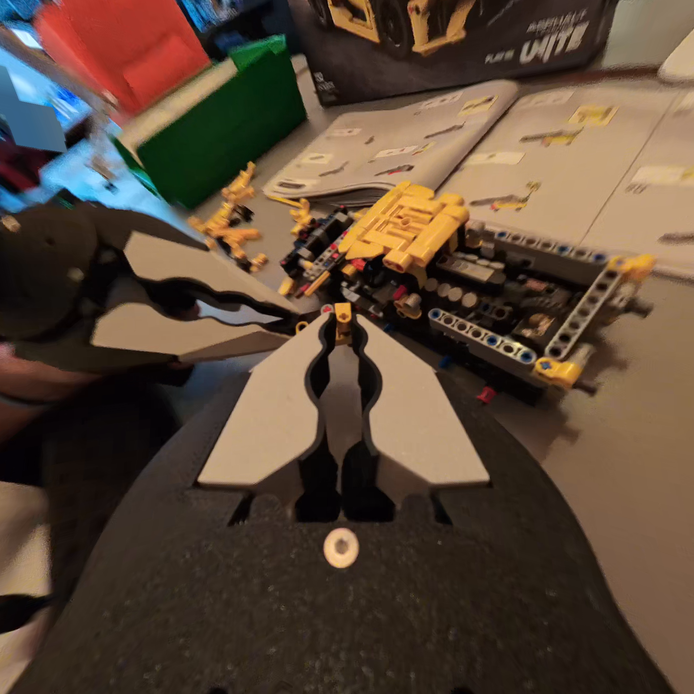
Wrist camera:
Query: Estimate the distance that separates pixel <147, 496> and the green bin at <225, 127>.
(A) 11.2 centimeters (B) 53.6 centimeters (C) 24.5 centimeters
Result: B
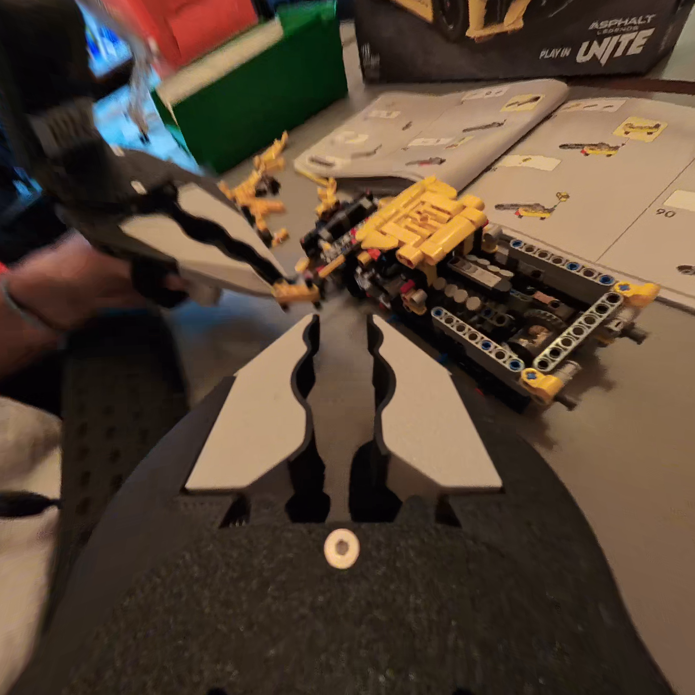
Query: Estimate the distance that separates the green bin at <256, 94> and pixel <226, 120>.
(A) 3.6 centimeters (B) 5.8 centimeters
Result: B
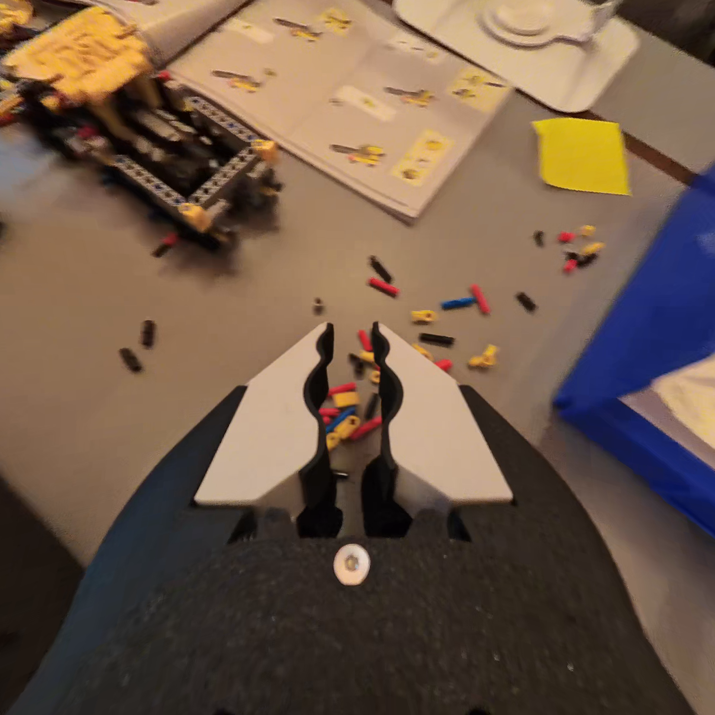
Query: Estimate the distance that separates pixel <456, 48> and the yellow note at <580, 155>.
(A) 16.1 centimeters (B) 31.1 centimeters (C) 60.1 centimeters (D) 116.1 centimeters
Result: A
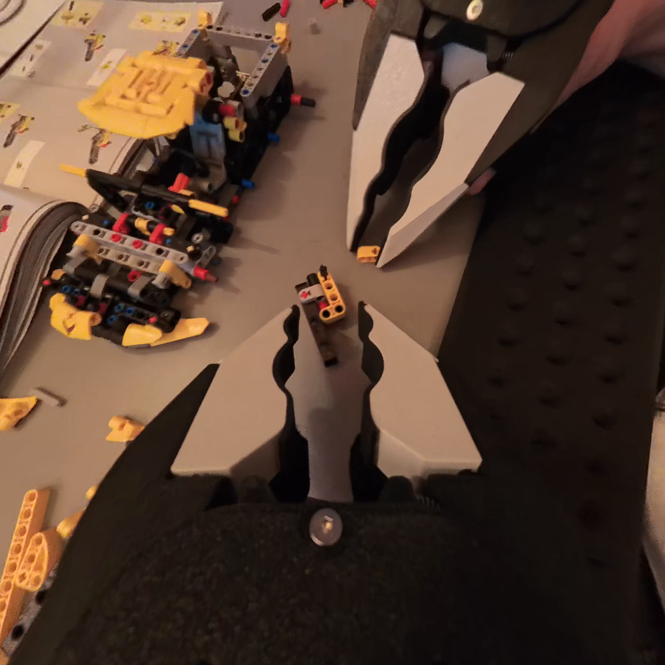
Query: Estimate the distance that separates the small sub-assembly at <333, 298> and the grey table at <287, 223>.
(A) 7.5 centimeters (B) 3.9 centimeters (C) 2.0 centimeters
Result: A
